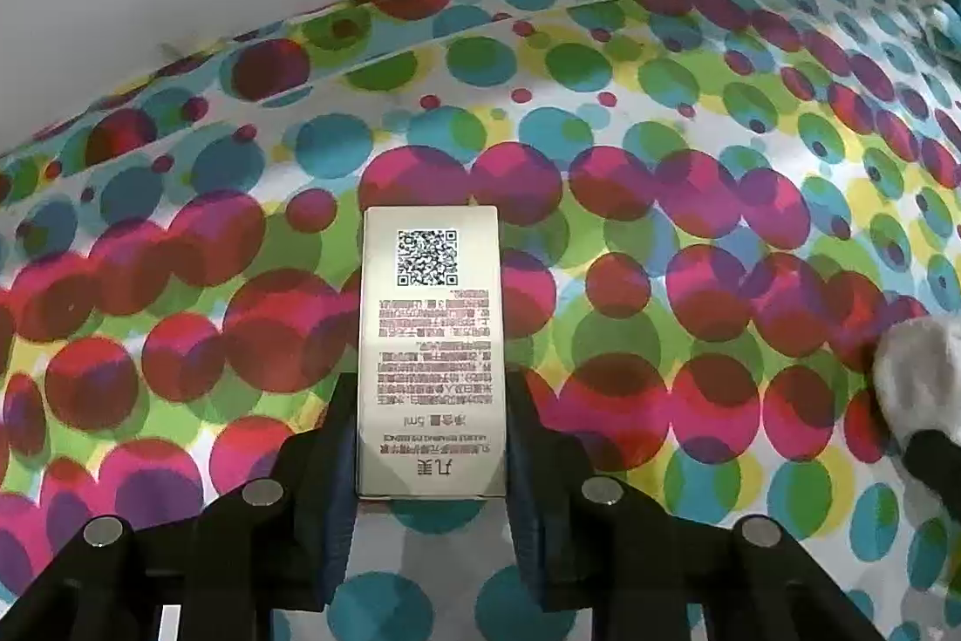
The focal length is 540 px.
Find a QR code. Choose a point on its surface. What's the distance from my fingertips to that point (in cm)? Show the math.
Where the fingertips would meet: at (431, 394), depth: about 13.1 cm
QR code: at (427, 254), depth: about 11.1 cm
Forward = object depth - fingertip depth = 11.1 - 13.1 = -2.0 cm
Right of the fingertips: about -0.1 cm
Down from the fingertips: about -3.5 cm
Straight-line distance = sqrt(forward^2 + right^2 + down^2) = sqrt((-2.0)^2 + (-0.1)^2 + (-3.5)^2) = 4.0 cm
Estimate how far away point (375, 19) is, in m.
0.182
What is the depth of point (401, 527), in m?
0.114
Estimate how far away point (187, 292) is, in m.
0.140
